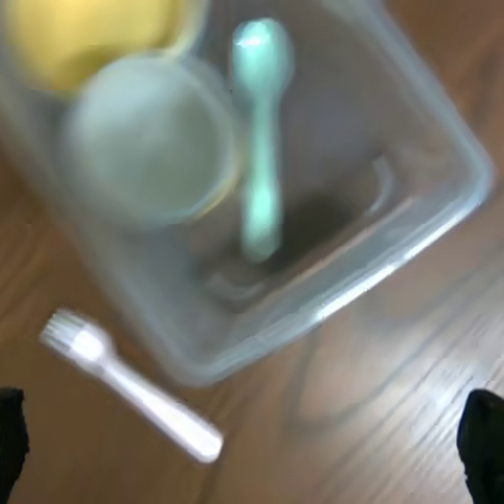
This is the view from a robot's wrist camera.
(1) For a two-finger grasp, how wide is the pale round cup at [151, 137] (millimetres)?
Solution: I'd estimate 78mm.
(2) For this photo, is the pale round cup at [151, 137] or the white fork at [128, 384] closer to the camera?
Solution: The pale round cup is closer to the camera.
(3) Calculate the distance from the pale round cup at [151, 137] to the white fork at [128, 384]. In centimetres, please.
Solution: Around 21.0cm, point to point.
